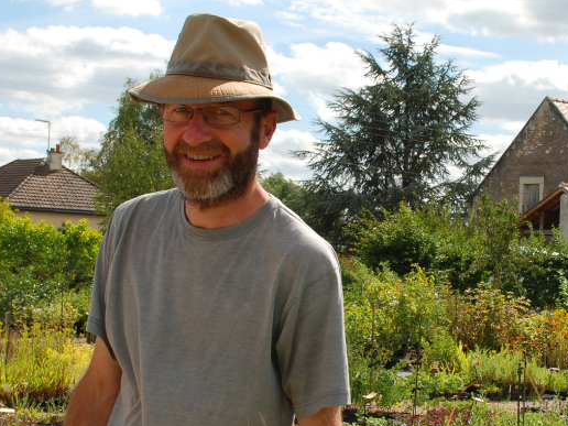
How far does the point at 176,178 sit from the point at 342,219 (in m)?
31.1

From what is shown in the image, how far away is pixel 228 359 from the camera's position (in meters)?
2.07

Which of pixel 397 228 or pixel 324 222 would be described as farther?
pixel 324 222

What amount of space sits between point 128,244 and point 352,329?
9.43 m

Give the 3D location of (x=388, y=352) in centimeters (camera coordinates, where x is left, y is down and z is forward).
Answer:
(-126, 170, 1098)

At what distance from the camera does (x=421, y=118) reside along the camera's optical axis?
34461 mm

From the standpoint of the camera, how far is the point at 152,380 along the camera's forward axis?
6.97 ft

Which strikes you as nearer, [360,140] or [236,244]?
[236,244]

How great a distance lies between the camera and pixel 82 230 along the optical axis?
2383 centimetres

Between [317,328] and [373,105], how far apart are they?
3282cm

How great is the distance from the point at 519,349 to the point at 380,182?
74.4ft

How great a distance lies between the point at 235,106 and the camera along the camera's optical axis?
7.32ft

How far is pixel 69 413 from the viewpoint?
7.83 feet

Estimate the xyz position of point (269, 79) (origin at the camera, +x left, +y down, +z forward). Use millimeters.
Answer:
(33, -332, 2320)

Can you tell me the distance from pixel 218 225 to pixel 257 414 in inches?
17.9

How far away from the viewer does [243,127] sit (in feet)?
7.33

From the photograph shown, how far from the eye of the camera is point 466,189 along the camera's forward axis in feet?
115

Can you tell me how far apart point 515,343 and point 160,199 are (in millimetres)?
10290

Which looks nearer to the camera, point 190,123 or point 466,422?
point 190,123

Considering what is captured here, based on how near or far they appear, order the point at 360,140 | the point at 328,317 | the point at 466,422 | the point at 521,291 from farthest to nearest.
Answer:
the point at 360,140 > the point at 521,291 > the point at 466,422 > the point at 328,317

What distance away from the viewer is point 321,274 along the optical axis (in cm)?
204

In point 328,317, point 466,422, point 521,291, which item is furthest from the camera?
point 521,291

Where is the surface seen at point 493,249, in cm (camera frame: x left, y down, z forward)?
(-427, 73, 1820)
